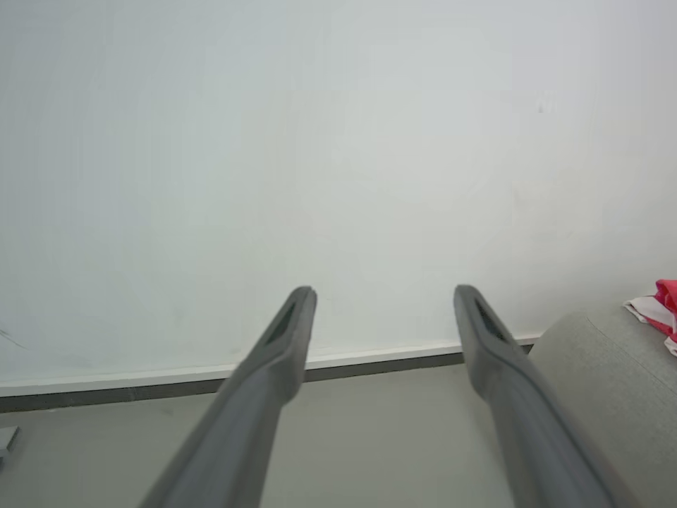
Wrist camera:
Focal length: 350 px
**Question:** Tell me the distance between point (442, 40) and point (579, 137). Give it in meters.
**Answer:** 0.335 m

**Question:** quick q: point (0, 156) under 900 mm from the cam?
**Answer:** yes

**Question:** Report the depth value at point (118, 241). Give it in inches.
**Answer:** 21.4 in

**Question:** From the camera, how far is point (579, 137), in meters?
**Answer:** 0.604 m

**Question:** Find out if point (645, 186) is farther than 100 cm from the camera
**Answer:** no

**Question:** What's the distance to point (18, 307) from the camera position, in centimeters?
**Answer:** 55.9 cm

